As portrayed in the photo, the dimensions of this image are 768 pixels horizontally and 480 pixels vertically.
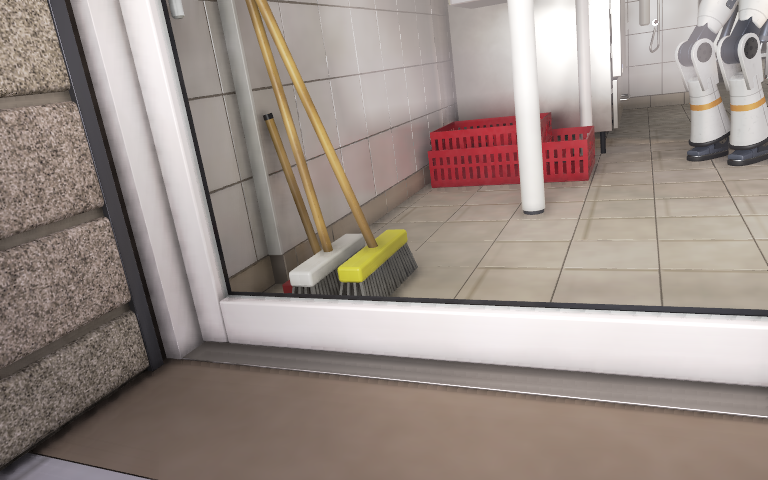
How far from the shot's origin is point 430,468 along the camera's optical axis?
0.725m

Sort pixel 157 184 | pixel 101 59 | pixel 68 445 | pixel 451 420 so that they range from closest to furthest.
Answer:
pixel 451 420 → pixel 68 445 → pixel 101 59 → pixel 157 184

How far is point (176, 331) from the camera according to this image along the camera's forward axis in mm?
1107

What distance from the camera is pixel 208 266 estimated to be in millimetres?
1097

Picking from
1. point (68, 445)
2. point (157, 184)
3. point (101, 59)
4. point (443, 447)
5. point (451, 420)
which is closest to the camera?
point (443, 447)

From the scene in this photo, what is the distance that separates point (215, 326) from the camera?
1.139 metres

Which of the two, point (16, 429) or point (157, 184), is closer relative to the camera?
point (16, 429)

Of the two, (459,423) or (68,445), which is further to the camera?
(68,445)

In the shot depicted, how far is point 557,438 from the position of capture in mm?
747

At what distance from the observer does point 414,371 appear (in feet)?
3.109

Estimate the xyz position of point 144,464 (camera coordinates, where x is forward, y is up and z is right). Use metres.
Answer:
(0.815, -0.317, -0.338)

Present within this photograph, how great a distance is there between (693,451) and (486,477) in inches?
9.82

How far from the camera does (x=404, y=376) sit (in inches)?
36.88

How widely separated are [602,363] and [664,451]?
0.559ft

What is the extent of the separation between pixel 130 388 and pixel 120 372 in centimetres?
3.8

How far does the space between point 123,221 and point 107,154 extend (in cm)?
12.1

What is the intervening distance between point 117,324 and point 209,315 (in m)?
0.173

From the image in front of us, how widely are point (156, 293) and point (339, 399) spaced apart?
42.9cm

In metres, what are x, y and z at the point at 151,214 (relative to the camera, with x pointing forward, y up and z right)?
(1.053, 0.047, -0.425)

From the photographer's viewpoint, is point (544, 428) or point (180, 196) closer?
point (544, 428)

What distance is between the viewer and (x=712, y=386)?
0.799 m

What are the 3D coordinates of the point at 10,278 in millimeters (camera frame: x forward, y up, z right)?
(845, -56, -548)

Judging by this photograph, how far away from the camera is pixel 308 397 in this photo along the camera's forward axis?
92.7 centimetres
